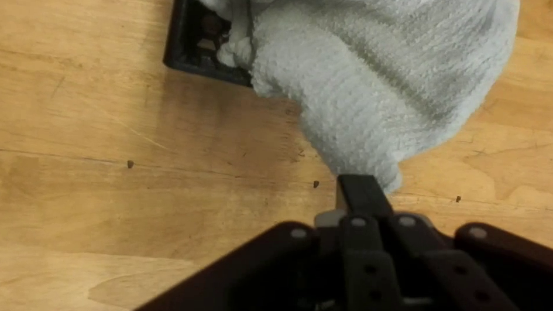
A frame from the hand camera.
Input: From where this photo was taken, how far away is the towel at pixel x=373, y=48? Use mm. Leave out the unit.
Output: 216
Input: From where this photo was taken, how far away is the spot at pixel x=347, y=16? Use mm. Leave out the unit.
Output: 215
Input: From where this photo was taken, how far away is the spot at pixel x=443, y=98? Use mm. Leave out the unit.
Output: 206
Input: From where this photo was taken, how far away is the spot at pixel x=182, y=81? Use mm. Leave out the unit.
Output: 327
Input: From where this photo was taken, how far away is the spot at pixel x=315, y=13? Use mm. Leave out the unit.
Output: 218
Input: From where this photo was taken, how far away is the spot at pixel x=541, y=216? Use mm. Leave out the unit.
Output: 421
